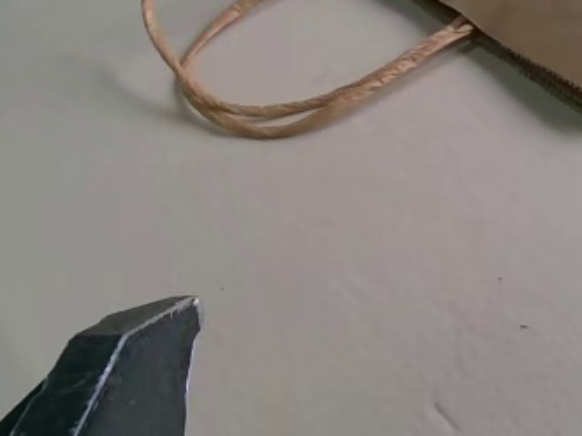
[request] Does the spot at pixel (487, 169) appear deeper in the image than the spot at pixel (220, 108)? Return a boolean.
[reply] False
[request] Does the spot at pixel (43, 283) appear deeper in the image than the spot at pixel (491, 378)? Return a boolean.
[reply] True
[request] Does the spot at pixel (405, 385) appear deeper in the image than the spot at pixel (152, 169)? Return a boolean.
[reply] False
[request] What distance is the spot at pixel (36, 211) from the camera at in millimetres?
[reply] ~211 mm.
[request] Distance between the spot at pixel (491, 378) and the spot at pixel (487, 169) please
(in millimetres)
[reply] ~70 mm.
